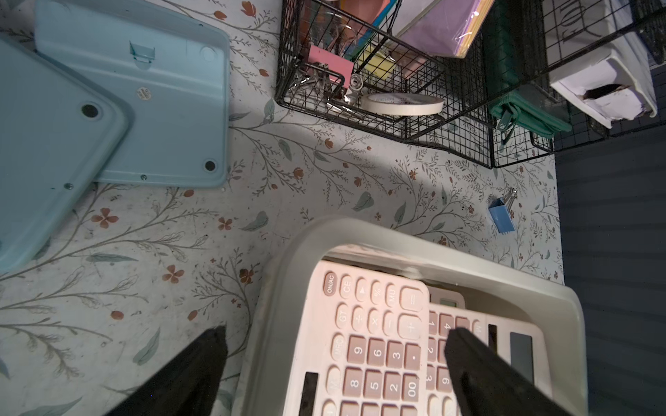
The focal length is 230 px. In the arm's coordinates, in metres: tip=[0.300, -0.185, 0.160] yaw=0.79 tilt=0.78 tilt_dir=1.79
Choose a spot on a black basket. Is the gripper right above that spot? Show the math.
Black basket: at (360, 122)
Spot straight below the gripper: (260, 288)
Error right in the image ~ 0.113 m
Error up in the image ~ 0.183 m
Image right, in the arm's axes = (cos(yaw), sin(yaw)) = (cos(0.79), sin(0.79)) = (0.704, 0.710)
Image up, in the arm's axes = (-sin(yaw), cos(yaw)) = (-0.710, 0.704)
Move = error right * image right + error up * image up = 0.113 * (0.704, 0.710) + 0.183 * (-0.710, 0.704) = (-0.050, 0.209) m
New position = tip + move = (0.300, -0.185) + (-0.050, 0.209) = (0.250, 0.024) m
Length of the move = sqrt((-0.050)**2 + 0.209**2) = 0.215 m
Lined up (within 0.02 m)? 0.215 >= 0.02, so no
